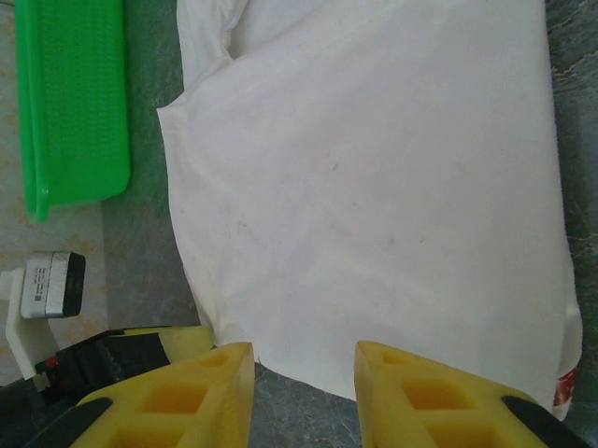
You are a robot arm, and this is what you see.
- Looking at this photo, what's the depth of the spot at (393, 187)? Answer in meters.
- 0.151 meters
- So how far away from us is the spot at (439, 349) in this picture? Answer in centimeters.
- 13.6 centimeters
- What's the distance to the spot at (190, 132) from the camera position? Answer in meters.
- 0.250 meters
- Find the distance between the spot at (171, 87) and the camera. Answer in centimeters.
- 33.9 centimeters
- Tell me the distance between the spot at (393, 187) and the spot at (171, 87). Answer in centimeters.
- 27.1 centimeters
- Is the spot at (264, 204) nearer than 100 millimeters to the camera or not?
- No
